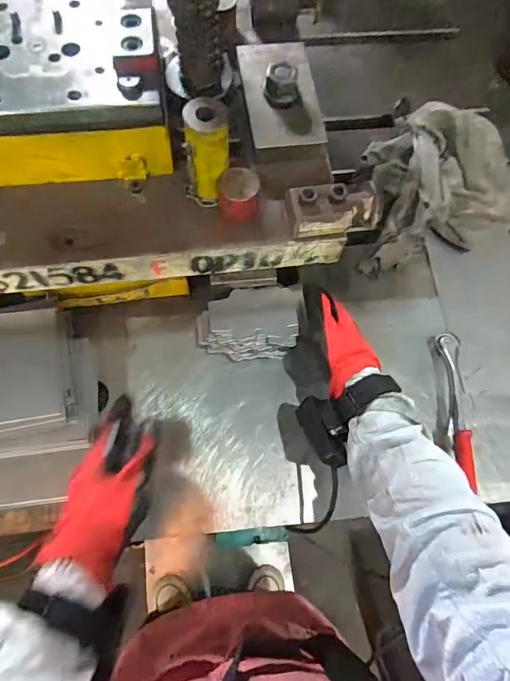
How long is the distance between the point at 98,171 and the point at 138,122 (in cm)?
7.3

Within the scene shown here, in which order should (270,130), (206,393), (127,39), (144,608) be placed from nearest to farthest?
(127,39) < (270,130) < (206,393) < (144,608)

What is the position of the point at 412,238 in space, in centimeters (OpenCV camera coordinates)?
(21.9, -14.1, 61.1)

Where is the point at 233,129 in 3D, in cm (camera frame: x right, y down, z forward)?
(-2.5, -23.9, 50.0)

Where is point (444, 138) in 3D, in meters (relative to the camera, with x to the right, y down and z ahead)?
(0.262, -0.278, 0.607)

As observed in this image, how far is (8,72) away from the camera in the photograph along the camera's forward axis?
0.404m

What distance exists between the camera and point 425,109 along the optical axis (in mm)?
622

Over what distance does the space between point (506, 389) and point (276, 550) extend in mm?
873

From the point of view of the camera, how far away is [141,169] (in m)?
0.466

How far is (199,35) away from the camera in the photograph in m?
0.425

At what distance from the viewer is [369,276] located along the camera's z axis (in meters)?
0.590

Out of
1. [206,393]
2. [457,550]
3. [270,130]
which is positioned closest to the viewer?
[457,550]

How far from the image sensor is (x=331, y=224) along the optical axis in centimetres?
43.4

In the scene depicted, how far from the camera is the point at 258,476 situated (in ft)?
1.646

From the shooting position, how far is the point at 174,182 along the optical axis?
0.471 metres

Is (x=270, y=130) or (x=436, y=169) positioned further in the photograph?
(x=436, y=169)

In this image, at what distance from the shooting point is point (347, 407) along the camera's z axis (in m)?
0.421

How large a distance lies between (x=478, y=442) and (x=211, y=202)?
0.417 meters

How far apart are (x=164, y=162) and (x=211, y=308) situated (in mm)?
162

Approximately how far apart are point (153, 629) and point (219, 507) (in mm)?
296

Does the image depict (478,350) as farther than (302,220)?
Yes

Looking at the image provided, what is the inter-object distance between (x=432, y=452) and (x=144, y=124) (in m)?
0.397
